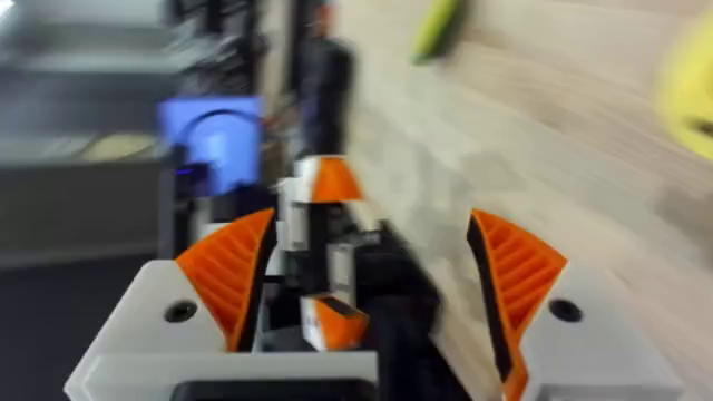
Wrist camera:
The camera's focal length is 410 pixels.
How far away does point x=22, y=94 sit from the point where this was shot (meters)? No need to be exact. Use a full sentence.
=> The depth of point x=22, y=94 is 4.31 meters.
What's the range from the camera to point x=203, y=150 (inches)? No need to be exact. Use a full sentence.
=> From the viewpoint of this photo, point x=203, y=150 is 61 inches away.
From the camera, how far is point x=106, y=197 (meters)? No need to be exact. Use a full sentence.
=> The distance from the camera to point x=106, y=197 is 2.95 meters.
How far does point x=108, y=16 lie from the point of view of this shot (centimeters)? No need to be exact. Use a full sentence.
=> The z-distance from the camera to point x=108, y=16 is 468 centimeters.
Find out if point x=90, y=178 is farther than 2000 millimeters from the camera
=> Yes
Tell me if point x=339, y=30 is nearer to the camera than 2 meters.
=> Yes
